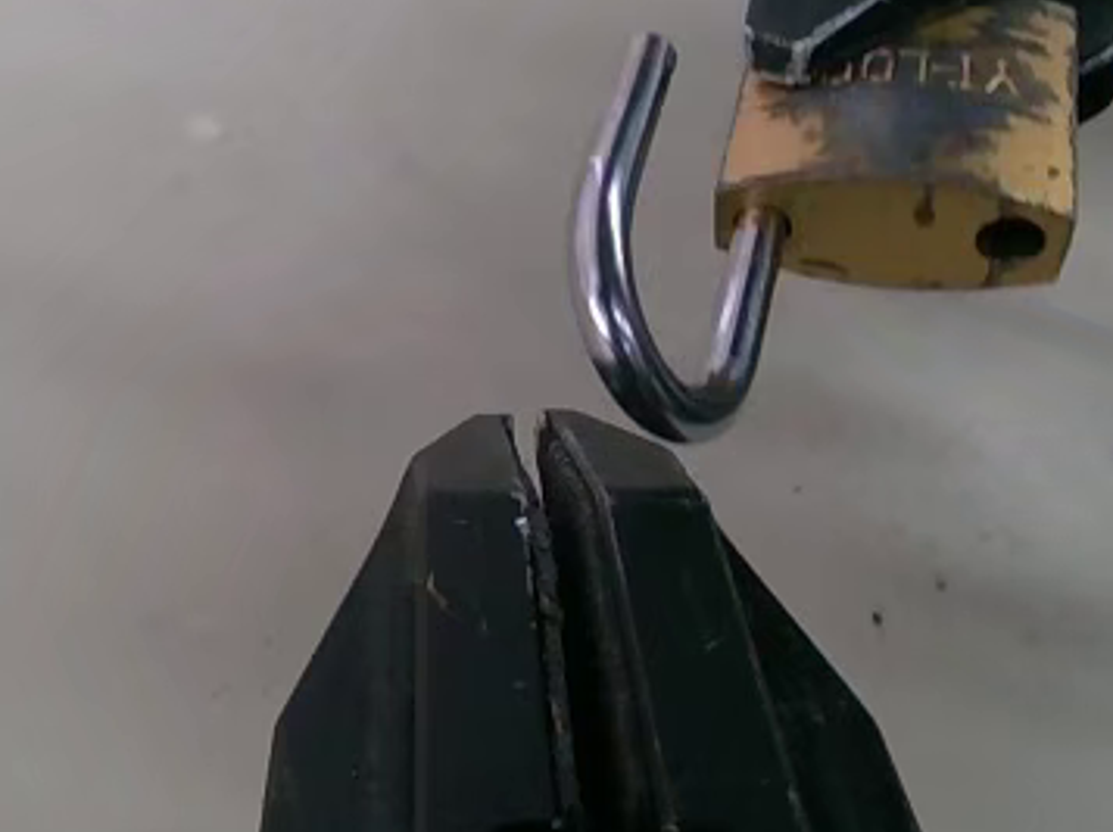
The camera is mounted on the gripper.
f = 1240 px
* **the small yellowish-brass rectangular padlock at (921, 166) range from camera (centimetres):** 8.7
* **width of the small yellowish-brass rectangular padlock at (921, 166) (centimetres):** 2.4
